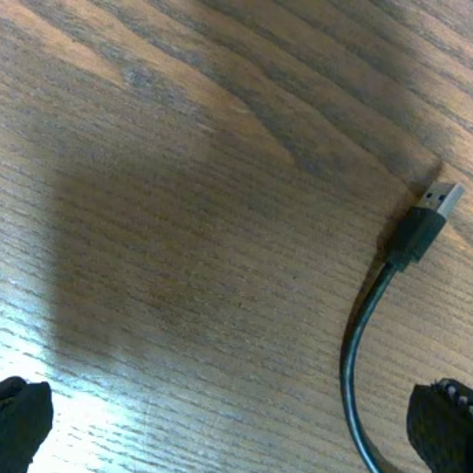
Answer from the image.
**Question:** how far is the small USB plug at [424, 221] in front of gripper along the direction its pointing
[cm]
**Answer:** Still 7.1 cm.

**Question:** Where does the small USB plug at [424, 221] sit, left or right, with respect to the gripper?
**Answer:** Right, no doubt.

